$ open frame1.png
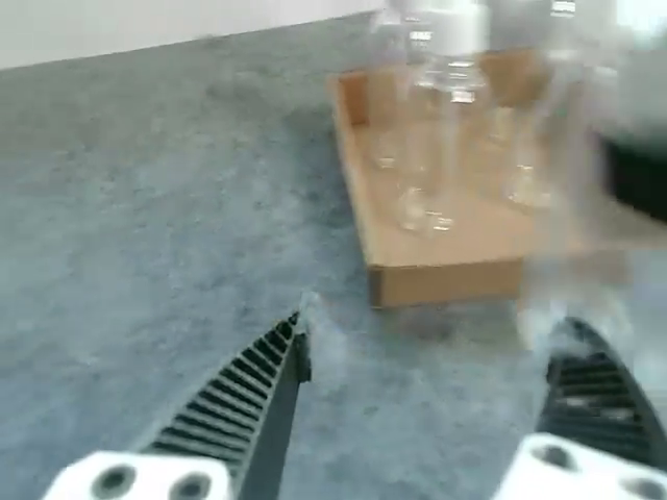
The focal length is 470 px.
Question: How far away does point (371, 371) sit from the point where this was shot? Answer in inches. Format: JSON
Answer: {"answer_in": 9.1}

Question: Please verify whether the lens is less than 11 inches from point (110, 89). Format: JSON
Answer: {"answer": false}

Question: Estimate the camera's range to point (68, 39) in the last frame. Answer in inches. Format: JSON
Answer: {"answer_in": 15.7}

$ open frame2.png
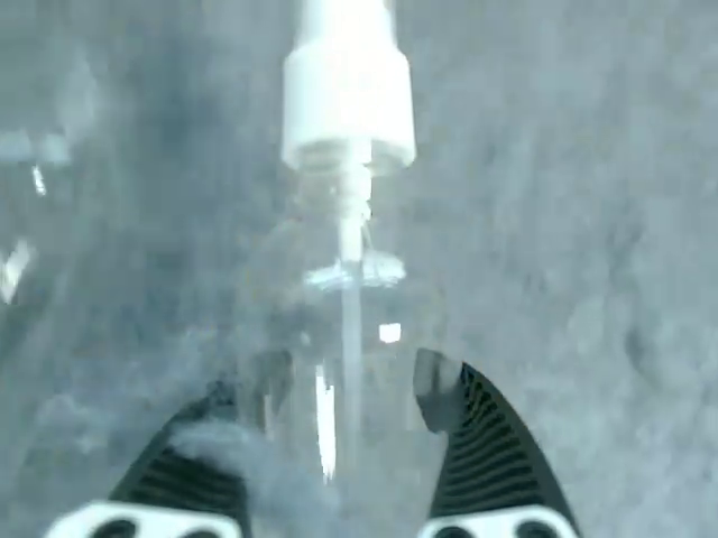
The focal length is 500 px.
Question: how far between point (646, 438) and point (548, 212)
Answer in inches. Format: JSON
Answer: {"answer_in": 3.3}

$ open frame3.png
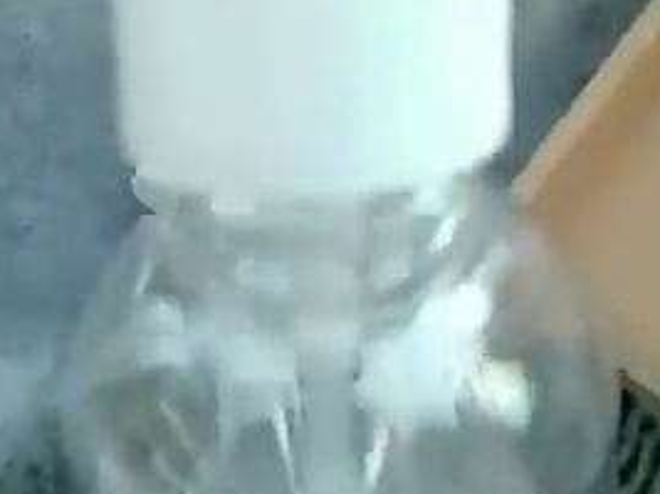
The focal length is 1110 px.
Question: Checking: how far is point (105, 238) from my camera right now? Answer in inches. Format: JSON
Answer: {"answer_in": 11.6}

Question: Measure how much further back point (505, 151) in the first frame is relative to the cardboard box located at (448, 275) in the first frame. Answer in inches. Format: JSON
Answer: {"answer_in": 3.3}

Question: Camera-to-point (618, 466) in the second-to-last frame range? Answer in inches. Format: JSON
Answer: {"answer_in": 6.7}

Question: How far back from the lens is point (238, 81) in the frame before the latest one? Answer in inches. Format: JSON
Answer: {"answer_in": 6.4}

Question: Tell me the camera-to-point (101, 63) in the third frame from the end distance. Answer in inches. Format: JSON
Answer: {"answer_in": 15.6}

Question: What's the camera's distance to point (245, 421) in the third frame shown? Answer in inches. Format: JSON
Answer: {"answer_in": 3.6}

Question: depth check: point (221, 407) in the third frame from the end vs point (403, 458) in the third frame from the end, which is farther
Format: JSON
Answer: {"answer": "point (403, 458) in the third frame from the end"}

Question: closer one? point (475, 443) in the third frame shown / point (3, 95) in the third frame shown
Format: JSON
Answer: {"answer": "point (475, 443) in the third frame shown"}

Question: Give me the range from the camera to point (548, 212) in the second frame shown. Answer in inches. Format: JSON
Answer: {"answer_in": 7.0}

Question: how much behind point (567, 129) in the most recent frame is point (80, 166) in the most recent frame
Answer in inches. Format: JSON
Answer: {"answer_in": 1.8}

